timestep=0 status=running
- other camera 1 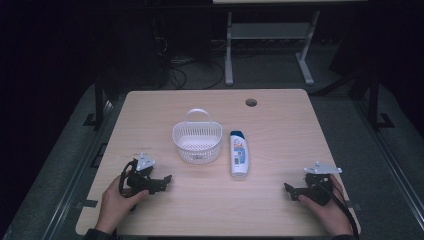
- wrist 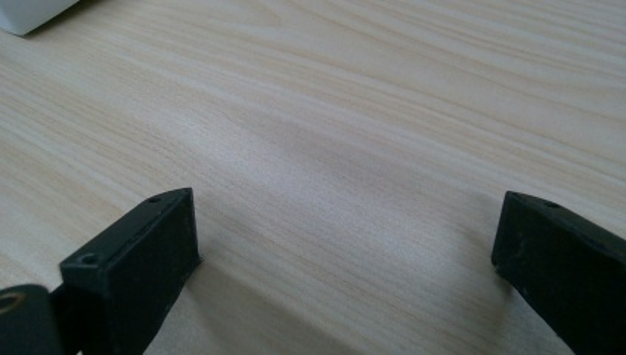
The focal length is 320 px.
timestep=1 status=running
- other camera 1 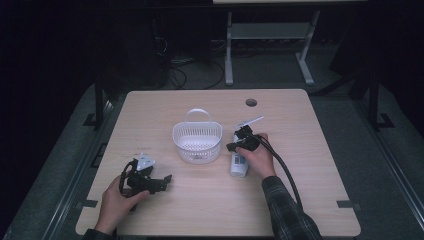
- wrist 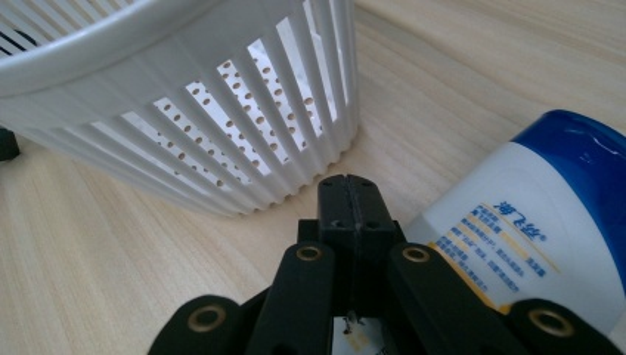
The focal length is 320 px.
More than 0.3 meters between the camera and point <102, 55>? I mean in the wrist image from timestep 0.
nope
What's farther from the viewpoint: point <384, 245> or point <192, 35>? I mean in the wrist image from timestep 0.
point <192, 35>
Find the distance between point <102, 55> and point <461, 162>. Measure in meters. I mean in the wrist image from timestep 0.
0.153 meters
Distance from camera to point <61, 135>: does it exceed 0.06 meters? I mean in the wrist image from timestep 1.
yep
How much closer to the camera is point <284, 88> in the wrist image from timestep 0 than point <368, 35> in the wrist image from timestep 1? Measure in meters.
0.047 meters
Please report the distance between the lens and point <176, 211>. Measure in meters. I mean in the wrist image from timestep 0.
0.074 meters
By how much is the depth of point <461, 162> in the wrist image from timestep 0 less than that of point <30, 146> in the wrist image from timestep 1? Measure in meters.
0.090 meters
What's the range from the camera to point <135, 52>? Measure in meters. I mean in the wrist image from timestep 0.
0.138 meters
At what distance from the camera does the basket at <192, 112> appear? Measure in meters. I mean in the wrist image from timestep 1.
0.078 meters
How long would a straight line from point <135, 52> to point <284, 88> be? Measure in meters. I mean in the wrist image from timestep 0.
0.069 meters
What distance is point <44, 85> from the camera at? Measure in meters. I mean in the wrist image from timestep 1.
0.060 meters
